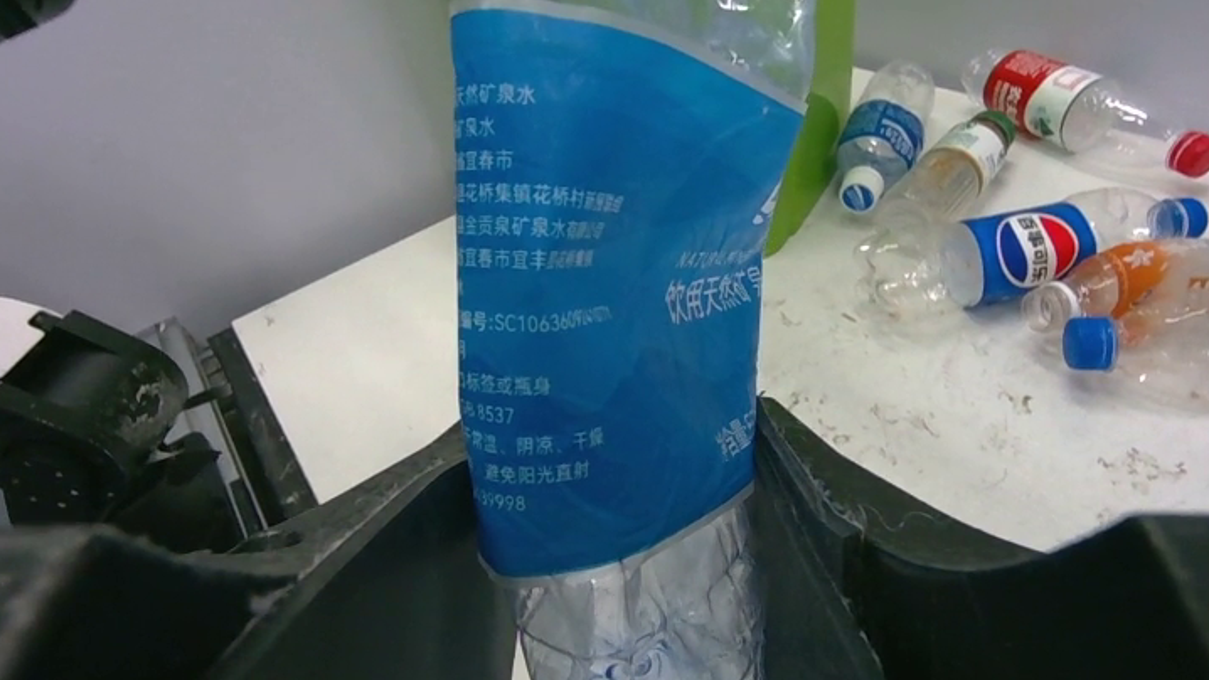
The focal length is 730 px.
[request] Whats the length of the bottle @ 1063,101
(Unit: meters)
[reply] 0.219 meters.
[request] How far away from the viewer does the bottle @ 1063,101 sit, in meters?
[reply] 0.595 meters.
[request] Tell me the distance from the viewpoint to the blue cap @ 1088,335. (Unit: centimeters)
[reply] 39.5 centimeters.
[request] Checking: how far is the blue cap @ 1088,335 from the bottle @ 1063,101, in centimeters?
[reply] 29.1 centimeters.
